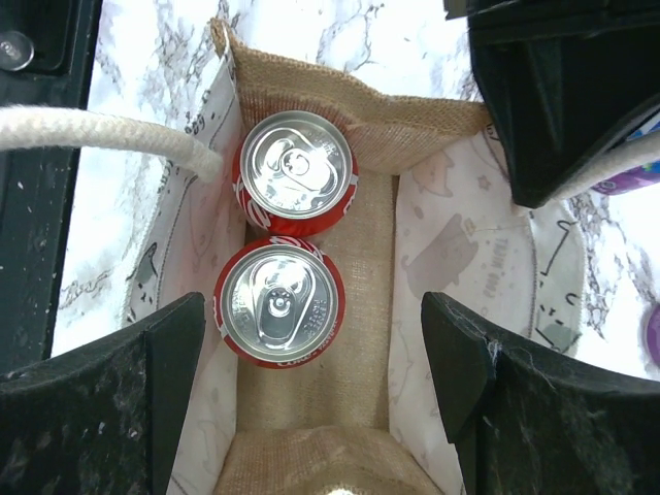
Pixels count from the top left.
The horizontal offset in the image from the tool tip to the red cola can at [278, 296] is 17 mm left.
To be level with the red cola can at [278, 296], the gripper must still advance 21 mm.
Centering the tool tip on the purple Fanta can at [642, 175] calls for a sideways translation of 232 mm right.
Measured along the approach axis, the fingertips are short of the purple Fanta can at [642, 175] by 139 mm.
